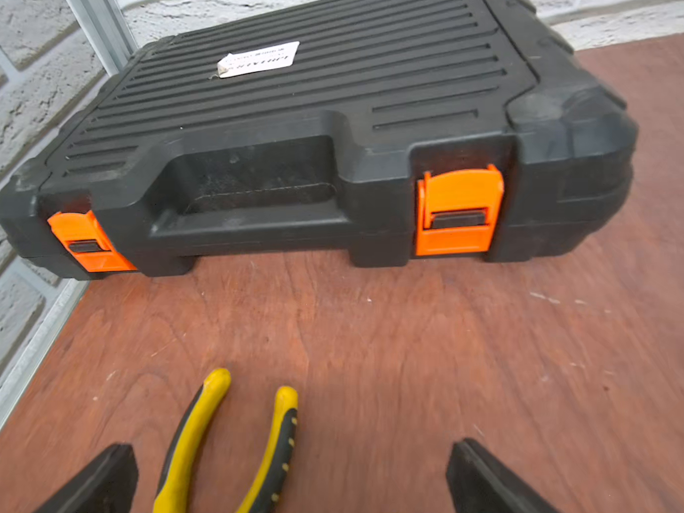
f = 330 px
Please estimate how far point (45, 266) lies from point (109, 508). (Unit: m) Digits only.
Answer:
0.218
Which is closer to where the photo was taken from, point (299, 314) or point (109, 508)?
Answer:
point (109, 508)
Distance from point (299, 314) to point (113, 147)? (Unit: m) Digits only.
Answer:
0.164
